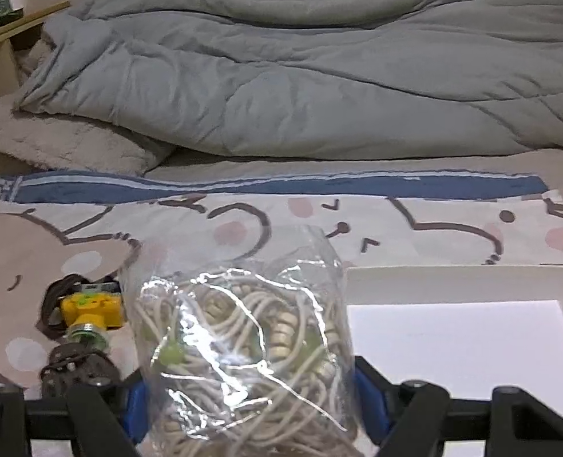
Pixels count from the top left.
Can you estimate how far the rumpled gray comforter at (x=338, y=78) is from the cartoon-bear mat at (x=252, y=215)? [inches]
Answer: roughly 13.6 in
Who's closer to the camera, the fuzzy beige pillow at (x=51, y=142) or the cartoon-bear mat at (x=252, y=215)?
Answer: the cartoon-bear mat
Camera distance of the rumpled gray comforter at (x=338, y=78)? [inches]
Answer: roughly 29.5 in
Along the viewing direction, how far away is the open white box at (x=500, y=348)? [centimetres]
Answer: roughly 38.5 cm
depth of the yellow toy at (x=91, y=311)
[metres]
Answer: roughly 0.435 m
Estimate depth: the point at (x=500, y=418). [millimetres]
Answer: roughly 71 mm
